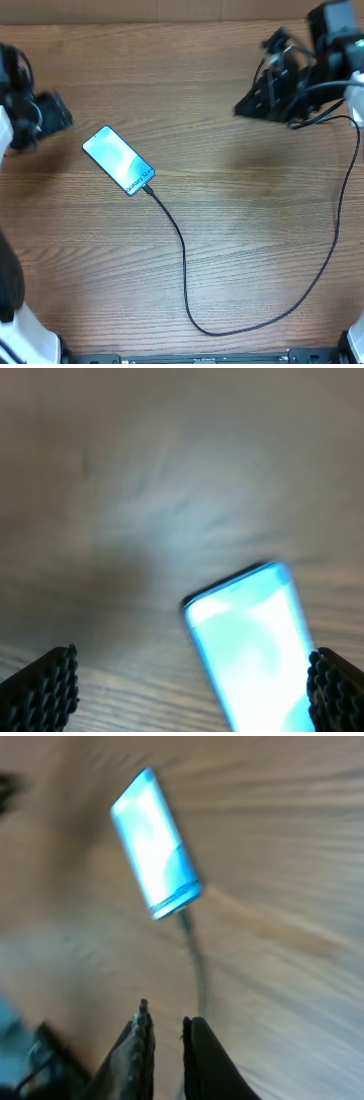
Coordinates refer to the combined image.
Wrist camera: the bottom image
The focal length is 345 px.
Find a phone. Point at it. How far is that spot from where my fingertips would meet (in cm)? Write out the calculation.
Where the fingertips would meet: pixel (176, 1034), depth ≈ 9.5 cm
Phone: pixel (154, 845), depth ≈ 38.3 cm
Ahead = object depth − fingertip depth = 38.3 − 9.5 = 28.8 cm
Right of the fingertips ≈ -2.4 cm
Down from the fingertips ≈ -10.4 cm
Straight-line distance = √(ahead² + right² + down²) = √(28.8² + (-2.4)² + (-10.4)²) = 30.7 cm
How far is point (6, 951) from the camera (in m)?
0.748
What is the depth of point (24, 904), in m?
0.660
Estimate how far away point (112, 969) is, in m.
0.484
